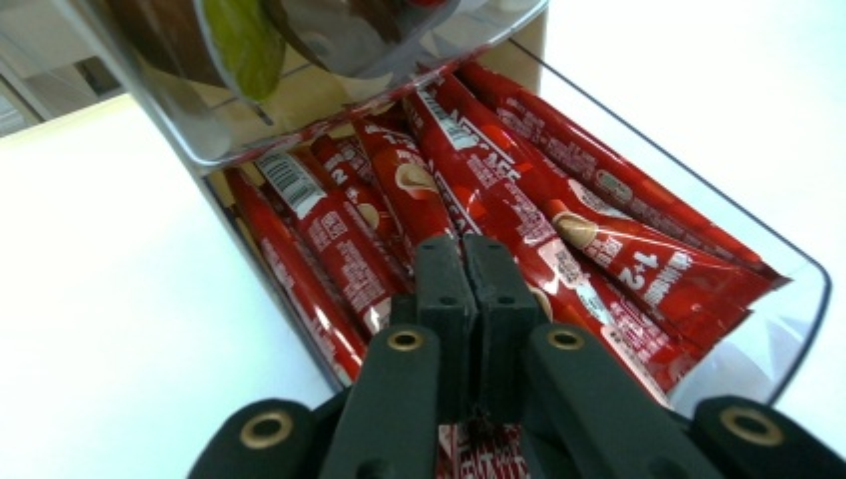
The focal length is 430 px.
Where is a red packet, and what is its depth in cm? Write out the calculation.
Pixel: (324, 314)
Opposite edges: (279, 282), (314, 260)
Size in the image = √((314 - 279)² + (282 - 260)²) = 41 px
Physical size ≈ 1.2 cm
Depth = focal length · physical size / size in the image = 430 · 1.2 / 41 = 12.6 cm
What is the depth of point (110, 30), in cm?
8.3
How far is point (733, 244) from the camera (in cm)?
11.9
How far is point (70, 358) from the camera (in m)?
0.201
